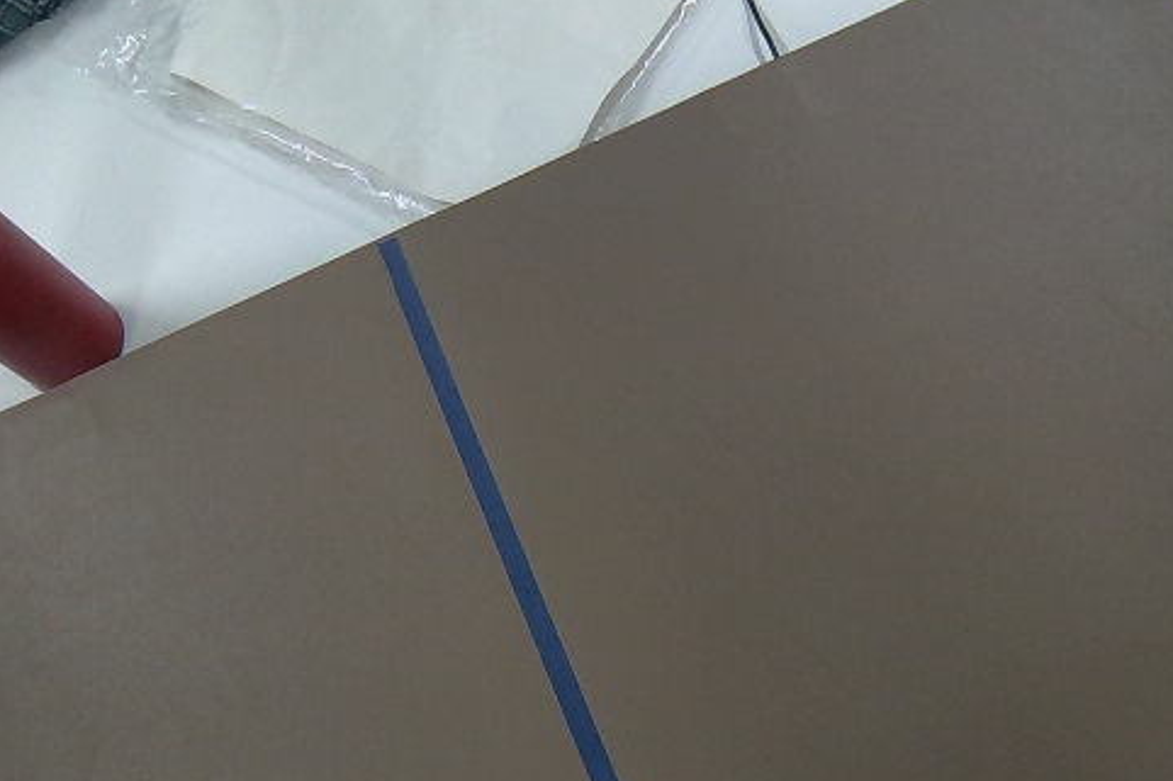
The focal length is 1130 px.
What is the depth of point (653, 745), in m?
0.45
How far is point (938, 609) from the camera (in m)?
0.45
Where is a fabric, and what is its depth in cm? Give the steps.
Position in the image: (449, 59)
Edges: (174, 66), (631, 66)
Size in pixels = 631 - 174 = 457 px
Real size ~ 29.4 cm
Distance = focal length * real size / size in pixels = 1130 * 29.4 / 457 = 72.7 cm
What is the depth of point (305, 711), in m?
0.47
